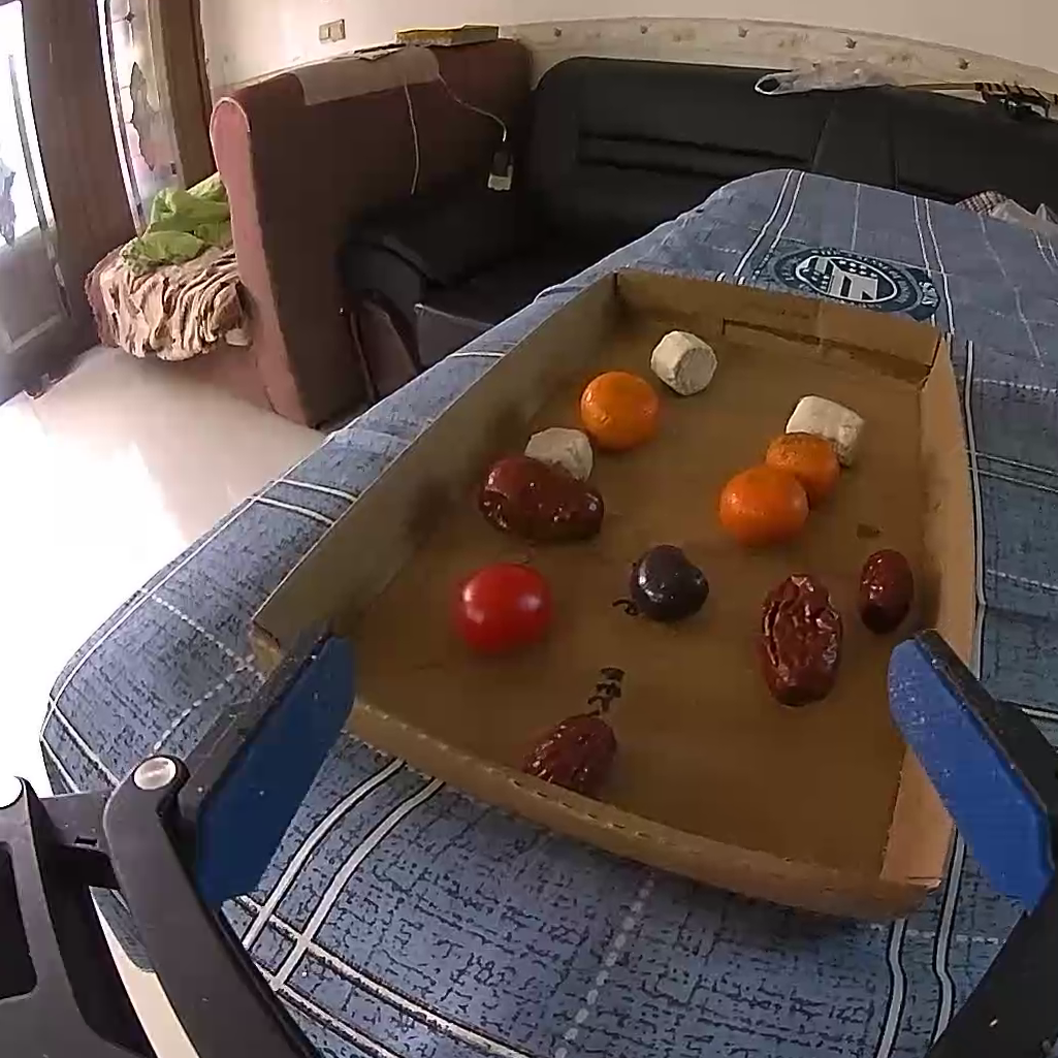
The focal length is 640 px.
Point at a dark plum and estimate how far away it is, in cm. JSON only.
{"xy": [670, 580], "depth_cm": 20.7}
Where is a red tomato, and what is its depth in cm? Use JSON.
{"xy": [503, 606], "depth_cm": 19.2}
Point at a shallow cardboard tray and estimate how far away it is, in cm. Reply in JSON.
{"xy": [952, 477], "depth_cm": 23.8}
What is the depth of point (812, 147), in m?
1.28
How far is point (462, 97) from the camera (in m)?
1.47
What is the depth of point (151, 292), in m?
1.60
